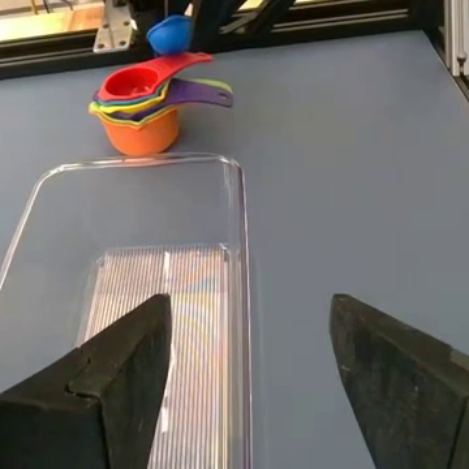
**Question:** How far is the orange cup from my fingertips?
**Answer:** The fingertips are 35.3 centimetres from the orange cup.

